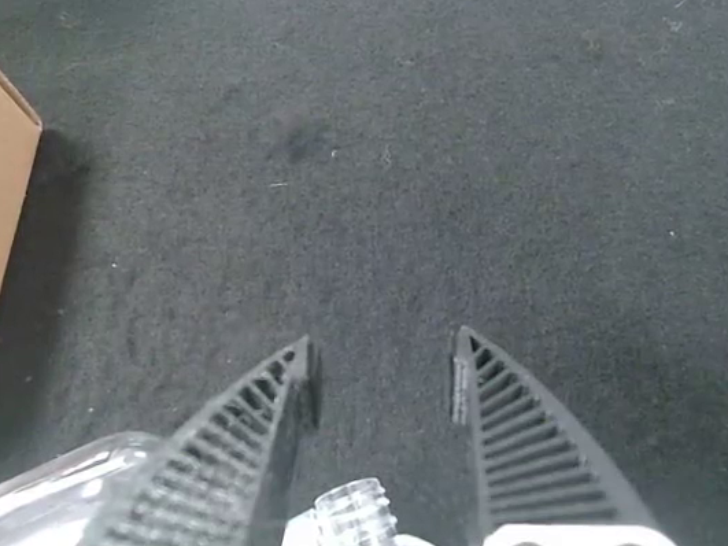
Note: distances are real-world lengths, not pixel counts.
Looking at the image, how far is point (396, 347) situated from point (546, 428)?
0.103 metres

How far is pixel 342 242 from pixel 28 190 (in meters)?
0.136

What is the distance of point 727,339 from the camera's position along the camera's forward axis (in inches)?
7.46

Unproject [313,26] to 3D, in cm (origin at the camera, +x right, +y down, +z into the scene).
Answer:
(-2.3, -11.1, 28.1)

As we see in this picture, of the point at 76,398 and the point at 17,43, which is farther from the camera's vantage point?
the point at 17,43

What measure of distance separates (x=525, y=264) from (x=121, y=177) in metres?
0.164

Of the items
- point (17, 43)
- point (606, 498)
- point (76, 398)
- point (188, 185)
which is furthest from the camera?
point (17, 43)

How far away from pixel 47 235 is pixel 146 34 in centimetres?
11.0

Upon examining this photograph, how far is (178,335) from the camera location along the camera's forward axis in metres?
0.219

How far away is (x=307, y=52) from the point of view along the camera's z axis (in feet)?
0.900

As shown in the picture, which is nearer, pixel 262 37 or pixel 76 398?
pixel 76 398

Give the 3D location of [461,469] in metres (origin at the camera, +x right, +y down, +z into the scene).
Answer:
(0.029, 0.058, 0.183)

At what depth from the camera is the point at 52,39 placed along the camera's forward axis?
0.303 meters

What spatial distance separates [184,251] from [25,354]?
6.5 centimetres

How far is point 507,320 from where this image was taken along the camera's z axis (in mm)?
203

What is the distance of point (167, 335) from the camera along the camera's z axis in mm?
219

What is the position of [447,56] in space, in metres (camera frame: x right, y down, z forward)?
(0.035, -0.091, 0.261)

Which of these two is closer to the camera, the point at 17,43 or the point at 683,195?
the point at 683,195

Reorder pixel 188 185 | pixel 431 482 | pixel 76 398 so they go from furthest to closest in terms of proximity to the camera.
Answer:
pixel 188 185 → pixel 76 398 → pixel 431 482

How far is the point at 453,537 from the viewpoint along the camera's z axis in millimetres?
175

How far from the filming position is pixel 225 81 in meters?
0.273

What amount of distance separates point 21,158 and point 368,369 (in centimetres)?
16.8

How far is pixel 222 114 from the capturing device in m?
0.264
